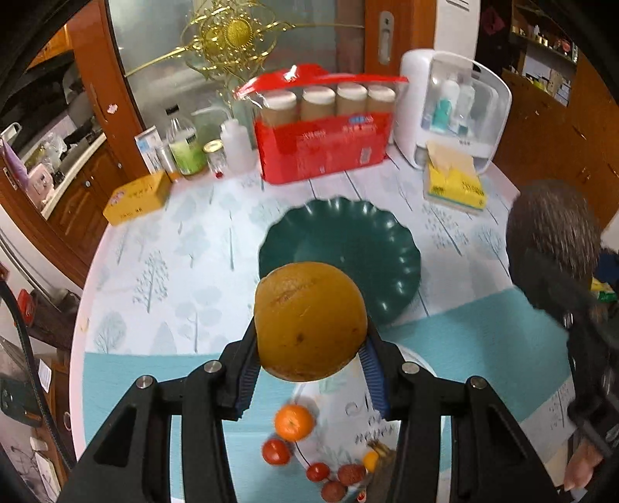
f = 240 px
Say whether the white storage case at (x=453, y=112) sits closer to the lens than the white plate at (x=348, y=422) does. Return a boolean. False
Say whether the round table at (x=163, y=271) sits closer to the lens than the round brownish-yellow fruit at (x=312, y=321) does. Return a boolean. False
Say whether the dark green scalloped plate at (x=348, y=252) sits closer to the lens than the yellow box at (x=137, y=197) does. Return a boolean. True
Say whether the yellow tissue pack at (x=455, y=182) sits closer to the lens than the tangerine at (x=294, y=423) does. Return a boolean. False
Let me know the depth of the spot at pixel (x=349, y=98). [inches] 13.7 in
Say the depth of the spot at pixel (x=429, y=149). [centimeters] 40.0 cm
